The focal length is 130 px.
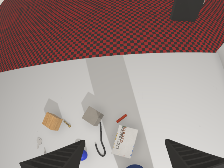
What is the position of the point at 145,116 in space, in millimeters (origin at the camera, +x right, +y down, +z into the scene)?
(117, 115, 456)

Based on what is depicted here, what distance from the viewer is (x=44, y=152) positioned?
1.480ft

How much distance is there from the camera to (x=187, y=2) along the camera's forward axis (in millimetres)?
1327

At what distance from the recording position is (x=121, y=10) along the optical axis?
188.9 cm

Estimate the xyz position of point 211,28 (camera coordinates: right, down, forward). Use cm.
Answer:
(152.6, -87.3, 155.7)

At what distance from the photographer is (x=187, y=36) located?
155.8 centimetres

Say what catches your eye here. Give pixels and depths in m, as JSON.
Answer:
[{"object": "box", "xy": [124, 142], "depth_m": 0.391}, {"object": "cube", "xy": [92, 116], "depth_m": 0.435}, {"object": "bolt", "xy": [67, 124], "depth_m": 0.482}, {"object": "block", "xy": [52, 121], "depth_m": 0.449}, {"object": "key", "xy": [39, 142], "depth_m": 0.475}]

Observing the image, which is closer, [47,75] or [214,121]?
[214,121]

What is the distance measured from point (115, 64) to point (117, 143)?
31.1 centimetres

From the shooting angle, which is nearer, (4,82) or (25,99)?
(25,99)

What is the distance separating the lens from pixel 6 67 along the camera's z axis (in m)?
1.89

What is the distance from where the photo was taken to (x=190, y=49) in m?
1.48

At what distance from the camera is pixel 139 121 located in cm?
45.4

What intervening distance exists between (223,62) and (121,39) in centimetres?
136.8

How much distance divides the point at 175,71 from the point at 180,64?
47 millimetres

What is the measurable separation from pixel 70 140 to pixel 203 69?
0.62m

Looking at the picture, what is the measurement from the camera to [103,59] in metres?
0.56
